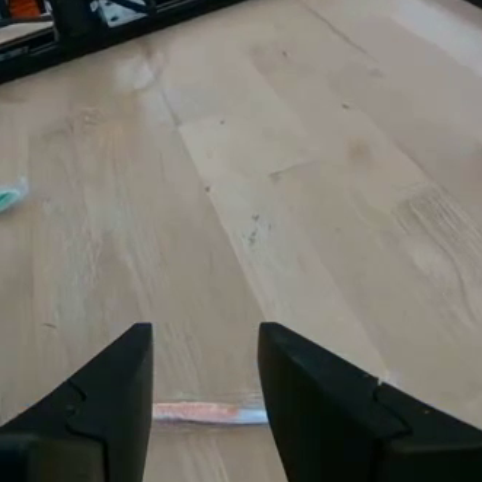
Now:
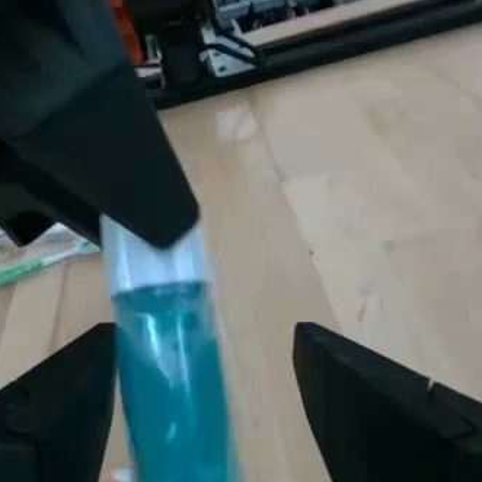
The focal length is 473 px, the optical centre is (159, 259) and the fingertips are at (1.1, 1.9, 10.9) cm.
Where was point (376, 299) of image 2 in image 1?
[265, 224]
